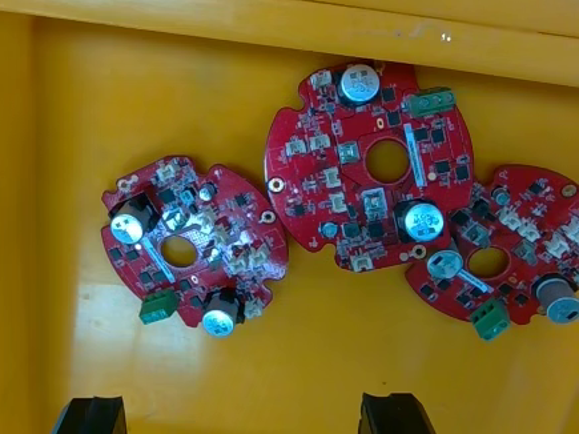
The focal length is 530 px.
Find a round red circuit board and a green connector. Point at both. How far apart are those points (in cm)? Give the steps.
Round red circuit board: at (538, 221), depth ≈ 24.0 cm
Green connector: at (491, 318), depth ≈ 25.9 cm
Offset across the image ≈ 5.2 cm
Depth offset = 25.9 - 24.0 = 1.9 cm
Straight-line distance = √(offset across the image² + depth offset²) = √(5.2² + 1.9²) = 5.5 cm
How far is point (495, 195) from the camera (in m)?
0.237
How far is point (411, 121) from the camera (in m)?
0.229
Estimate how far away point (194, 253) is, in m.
0.259
